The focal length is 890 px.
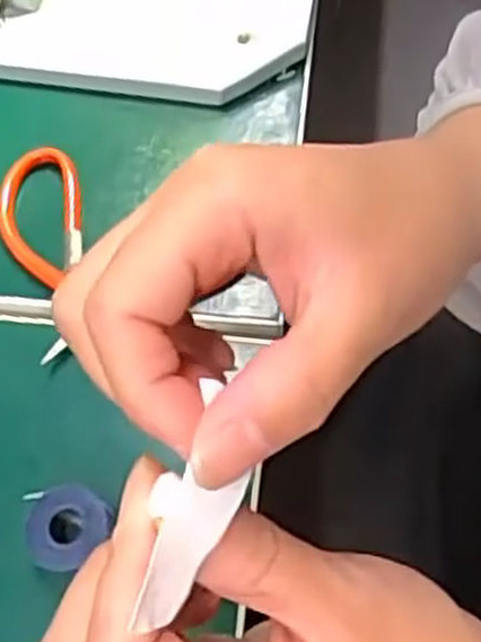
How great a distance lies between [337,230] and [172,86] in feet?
0.801

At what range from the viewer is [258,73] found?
0.422 m

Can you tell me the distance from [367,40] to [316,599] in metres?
1.280

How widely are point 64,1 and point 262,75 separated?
0.108m

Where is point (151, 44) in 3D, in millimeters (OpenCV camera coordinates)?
(-44, -136, 427)

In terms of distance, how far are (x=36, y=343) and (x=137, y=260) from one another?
198mm

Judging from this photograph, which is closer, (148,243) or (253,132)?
(148,243)

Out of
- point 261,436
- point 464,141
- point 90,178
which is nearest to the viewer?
point 261,436

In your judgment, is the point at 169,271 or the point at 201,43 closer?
the point at 169,271

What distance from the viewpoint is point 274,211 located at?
20.0 cm

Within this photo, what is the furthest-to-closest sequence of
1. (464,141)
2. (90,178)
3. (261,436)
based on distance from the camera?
1. (90,178)
2. (464,141)
3. (261,436)

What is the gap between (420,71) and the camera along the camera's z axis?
4.646ft

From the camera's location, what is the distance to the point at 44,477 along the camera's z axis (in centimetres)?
36.2

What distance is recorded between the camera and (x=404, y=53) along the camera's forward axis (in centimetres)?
139.7

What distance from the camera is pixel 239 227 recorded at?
0.200 metres

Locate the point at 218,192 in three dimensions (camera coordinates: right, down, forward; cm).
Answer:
(-0.5, -2.9, 19.9)

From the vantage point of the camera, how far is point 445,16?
139.2cm

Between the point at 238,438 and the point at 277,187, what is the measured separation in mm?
57

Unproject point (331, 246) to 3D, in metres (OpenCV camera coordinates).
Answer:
(0.021, -0.017, 0.201)

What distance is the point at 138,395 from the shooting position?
195 mm

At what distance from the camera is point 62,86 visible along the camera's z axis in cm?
43.3

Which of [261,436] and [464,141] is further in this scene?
[464,141]
